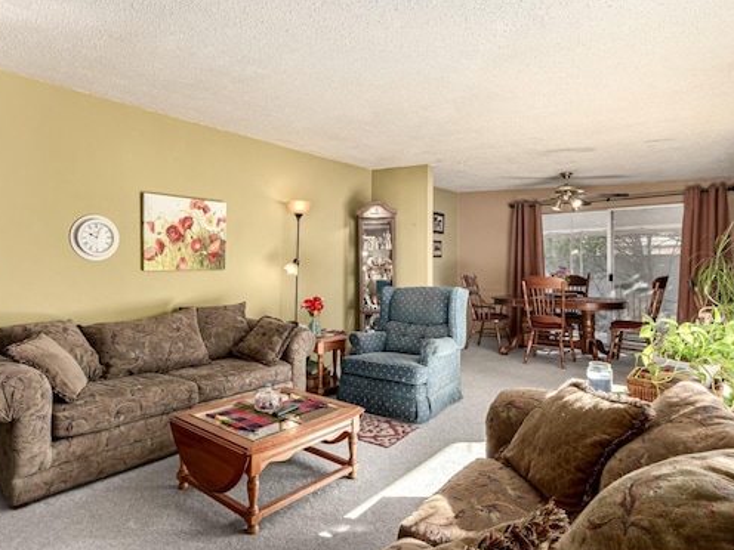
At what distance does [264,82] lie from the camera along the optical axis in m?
3.04

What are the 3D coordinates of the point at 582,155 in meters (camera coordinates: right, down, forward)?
(2.34, -1.31, 5.35)

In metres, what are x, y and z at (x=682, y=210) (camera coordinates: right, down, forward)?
(4.32, -0.89, 6.85)

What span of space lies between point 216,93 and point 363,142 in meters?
1.73

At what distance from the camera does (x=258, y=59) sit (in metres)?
2.69

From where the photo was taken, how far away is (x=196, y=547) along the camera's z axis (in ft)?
6.72

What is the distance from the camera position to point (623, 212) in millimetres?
7220

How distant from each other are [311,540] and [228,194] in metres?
3.07

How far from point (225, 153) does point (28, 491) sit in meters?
2.99

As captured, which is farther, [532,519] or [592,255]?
[592,255]

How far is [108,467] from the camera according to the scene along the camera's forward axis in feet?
8.60

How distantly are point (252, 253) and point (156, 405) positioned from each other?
6.62 feet

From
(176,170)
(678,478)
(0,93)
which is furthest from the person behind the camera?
(176,170)

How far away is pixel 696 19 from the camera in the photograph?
235 centimetres

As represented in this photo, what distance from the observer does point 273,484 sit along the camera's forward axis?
263 centimetres

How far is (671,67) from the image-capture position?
293 cm

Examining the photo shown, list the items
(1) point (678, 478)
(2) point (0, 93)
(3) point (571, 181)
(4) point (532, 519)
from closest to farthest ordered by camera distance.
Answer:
(4) point (532, 519), (1) point (678, 478), (2) point (0, 93), (3) point (571, 181)

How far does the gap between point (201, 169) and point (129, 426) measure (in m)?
2.26

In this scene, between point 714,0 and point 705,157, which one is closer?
point 714,0

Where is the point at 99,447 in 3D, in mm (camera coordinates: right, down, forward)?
(-1495, 962, 2565)

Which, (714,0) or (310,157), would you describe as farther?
(310,157)

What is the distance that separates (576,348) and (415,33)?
5.54 m

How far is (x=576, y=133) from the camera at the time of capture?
14.5 ft
